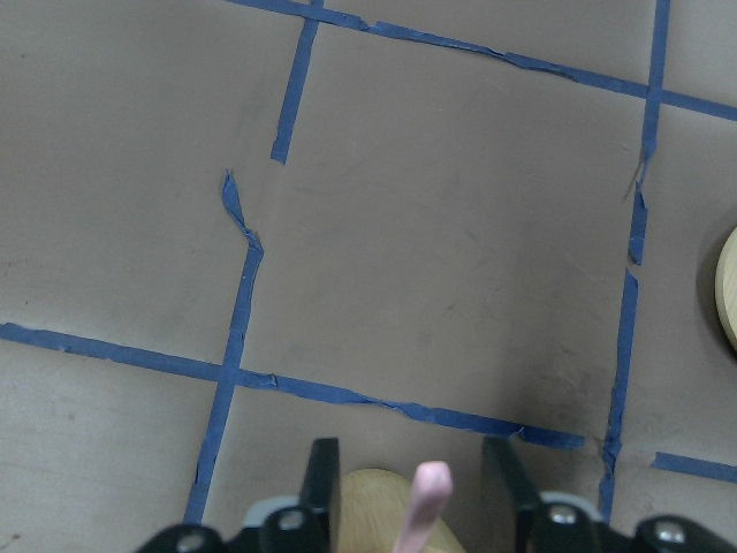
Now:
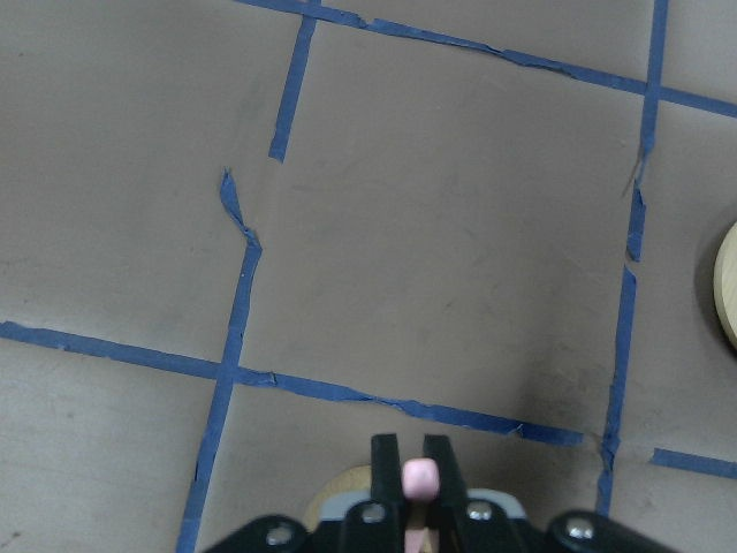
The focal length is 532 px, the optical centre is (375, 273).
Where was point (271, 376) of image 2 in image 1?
[272, 378]
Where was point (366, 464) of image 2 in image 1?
[367, 467]
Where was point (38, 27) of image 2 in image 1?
[41, 28]
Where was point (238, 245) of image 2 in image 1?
[240, 247]
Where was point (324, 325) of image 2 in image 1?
[325, 327]
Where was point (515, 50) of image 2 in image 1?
[517, 53]
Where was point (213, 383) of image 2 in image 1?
[214, 385]
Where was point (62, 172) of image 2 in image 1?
[64, 173]
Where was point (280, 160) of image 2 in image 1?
[282, 162]
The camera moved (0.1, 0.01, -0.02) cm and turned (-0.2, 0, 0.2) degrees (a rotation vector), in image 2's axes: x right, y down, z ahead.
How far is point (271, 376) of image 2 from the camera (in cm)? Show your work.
Same point in image 1: (272, 378)
Lens distortion: small
Without the rotation = (272, 378) rotated by (0.2, 0, -0.2) degrees = (272, 376)
Shift in x = 272 − 271 = 1 px, too small to triangulate
Estimated depth ≈ 31.7 cm
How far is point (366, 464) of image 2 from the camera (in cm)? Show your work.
Same point in image 1: (367, 467)
Lens distortion: small
Without the rotation = (367, 467) rotated by (0.2, 0, -0.2) degrees = (368, 465)
Shift in x = 368 − 366 = 2 px, too small to triangulate
Estimated depth ≈ 31.5 cm
